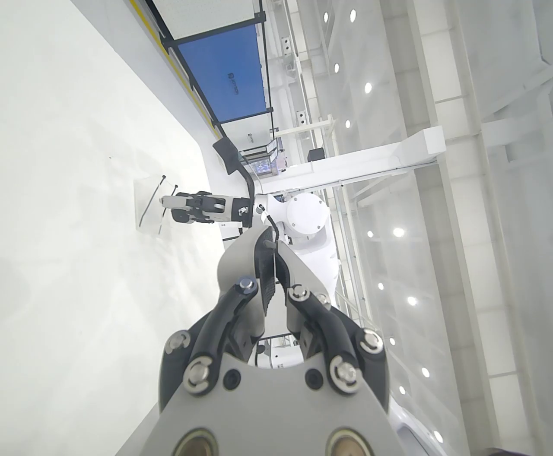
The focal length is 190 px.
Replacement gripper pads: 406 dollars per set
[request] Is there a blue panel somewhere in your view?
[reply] Yes, there is.
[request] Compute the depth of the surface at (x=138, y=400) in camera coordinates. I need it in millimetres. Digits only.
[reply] 247
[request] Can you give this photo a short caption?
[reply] A wrist camera looks past its gripper at another robot arm beside a white table in a bright, white room.
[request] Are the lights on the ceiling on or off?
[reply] They're on.
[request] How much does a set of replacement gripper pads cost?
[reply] 406 dollars
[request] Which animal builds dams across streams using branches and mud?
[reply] Beavers build dams across streams with branches and mud.
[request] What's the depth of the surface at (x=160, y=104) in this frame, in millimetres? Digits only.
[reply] 447
